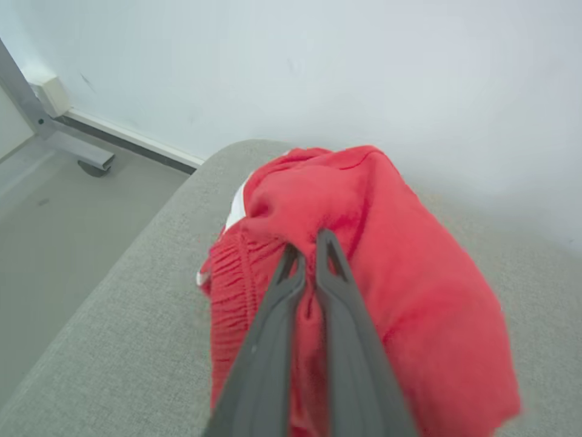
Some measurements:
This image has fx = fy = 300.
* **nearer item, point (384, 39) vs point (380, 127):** point (384, 39)
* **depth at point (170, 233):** 0.31 m
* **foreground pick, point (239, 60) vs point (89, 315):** point (89, 315)
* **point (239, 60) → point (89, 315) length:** 0.38 m
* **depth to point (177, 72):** 0.48 m
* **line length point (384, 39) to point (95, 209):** 0.62 m
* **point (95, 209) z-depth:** 0.63 m
